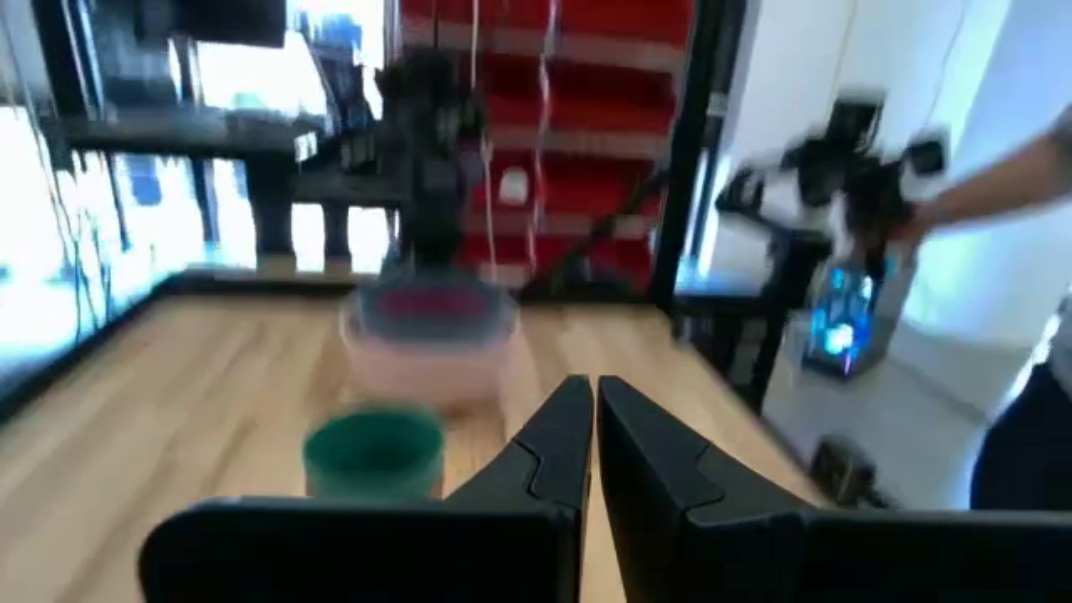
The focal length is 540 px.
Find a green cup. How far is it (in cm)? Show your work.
Position in the image: (374, 451)
Opposite edges: (304, 455), (443, 455)
Size in the image = 443 - 304 = 139 px
True size: about 7.4 cm
Distance = focal length * true size / size in the image = 540 * 7.4 / 139 = 28.7 cm
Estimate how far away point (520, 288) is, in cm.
86.0
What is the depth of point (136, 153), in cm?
98.3
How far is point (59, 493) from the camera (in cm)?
40.8
